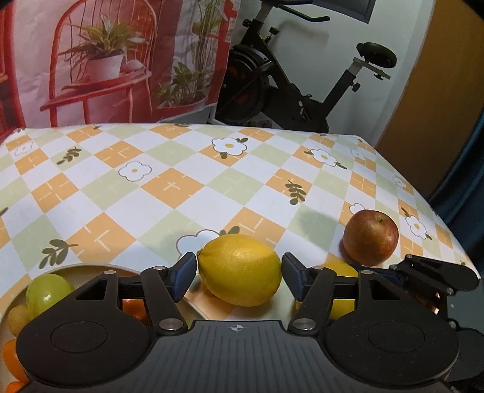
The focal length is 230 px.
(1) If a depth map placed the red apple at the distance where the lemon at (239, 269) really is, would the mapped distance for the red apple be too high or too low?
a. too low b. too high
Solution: a
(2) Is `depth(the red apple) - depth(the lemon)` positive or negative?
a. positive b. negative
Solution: a
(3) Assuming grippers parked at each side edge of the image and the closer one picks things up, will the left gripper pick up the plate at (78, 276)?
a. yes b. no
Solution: a
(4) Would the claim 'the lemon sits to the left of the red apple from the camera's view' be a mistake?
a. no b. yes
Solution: a
